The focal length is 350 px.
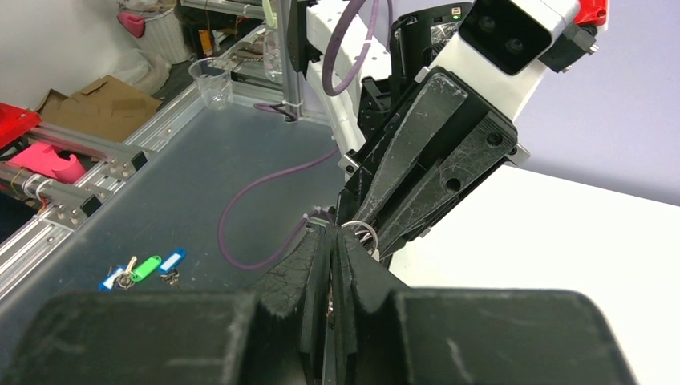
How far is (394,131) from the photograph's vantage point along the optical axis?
0.206 meters

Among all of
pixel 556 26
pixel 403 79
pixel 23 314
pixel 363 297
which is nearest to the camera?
pixel 363 297

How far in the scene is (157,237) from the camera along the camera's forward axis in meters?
0.568

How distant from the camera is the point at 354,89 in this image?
0.388 metres

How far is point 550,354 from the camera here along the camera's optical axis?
3.1 centimetres

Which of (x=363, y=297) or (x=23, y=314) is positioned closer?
(x=363, y=297)

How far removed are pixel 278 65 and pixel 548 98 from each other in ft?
1.880

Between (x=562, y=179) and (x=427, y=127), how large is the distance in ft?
2.122

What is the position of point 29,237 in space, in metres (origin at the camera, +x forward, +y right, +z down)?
(0.558, -0.501, 0.073)

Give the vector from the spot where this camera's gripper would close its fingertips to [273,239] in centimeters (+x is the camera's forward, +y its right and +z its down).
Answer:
(42.0, -10.2, 5.9)

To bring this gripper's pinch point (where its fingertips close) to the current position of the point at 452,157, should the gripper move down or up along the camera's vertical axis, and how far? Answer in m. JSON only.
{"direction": "up", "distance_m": 0.037}

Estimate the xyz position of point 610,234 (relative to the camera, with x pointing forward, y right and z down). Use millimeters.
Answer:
(591, 470, 73)

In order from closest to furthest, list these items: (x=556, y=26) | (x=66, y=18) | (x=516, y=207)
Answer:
(x=556, y=26) → (x=516, y=207) → (x=66, y=18)

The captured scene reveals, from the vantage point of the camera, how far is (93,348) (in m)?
0.031

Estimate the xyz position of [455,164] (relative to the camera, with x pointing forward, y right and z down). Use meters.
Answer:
(0.186, 0.063, -0.015)

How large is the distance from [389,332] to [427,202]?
148 mm

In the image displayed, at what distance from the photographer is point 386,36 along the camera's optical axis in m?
0.612

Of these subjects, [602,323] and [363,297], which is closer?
[602,323]

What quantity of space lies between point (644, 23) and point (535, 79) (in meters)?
0.468

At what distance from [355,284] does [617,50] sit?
64.0cm

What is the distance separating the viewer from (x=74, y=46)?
1.938m

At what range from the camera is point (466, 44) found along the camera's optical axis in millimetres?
193

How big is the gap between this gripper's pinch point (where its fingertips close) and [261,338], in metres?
0.108

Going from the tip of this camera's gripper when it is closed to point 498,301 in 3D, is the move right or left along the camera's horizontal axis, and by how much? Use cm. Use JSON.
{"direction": "right", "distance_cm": 1.9}

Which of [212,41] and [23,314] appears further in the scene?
[212,41]

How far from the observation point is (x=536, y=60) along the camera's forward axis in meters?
0.180

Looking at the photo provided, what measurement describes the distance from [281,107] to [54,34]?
1.847 m
